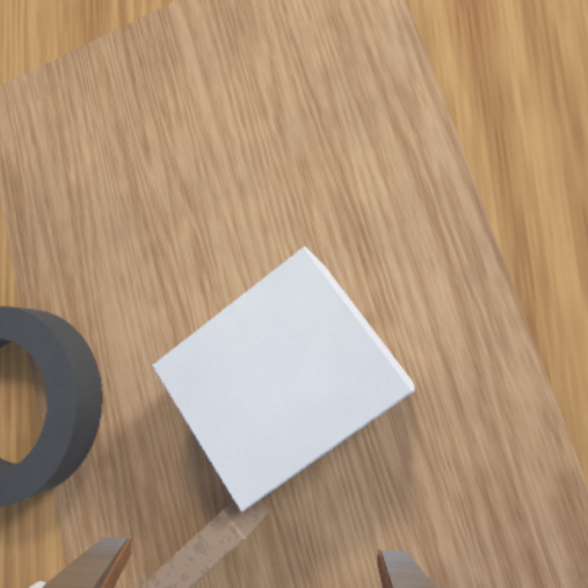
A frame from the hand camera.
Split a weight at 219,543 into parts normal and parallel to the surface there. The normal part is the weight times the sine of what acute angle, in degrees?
about 90 deg
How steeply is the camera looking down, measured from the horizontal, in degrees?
about 75 deg
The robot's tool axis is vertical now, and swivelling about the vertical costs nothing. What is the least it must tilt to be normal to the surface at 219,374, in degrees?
about 0 deg
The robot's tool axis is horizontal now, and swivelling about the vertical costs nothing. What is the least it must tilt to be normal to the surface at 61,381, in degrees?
about 90 deg
